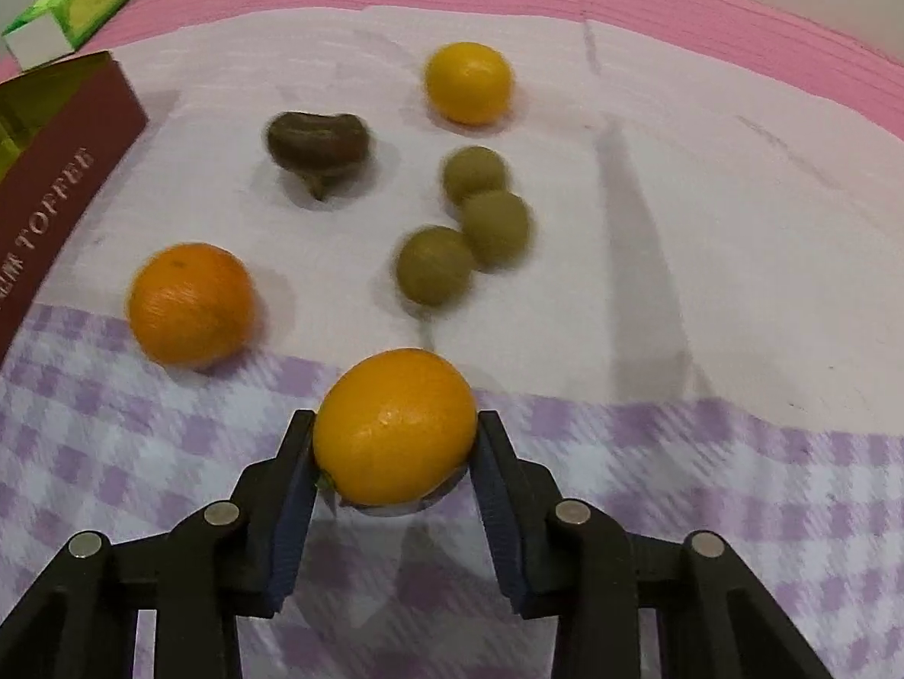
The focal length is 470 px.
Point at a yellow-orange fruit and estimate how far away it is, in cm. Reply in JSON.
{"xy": [468, 82], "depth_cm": 17.2}
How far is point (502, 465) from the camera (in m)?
0.09
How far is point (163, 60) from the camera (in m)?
0.27
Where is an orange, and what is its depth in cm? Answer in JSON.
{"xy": [395, 425], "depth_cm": 9.8}
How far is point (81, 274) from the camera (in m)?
0.17
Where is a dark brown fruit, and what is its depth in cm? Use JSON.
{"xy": [319, 149], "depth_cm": 15.8}
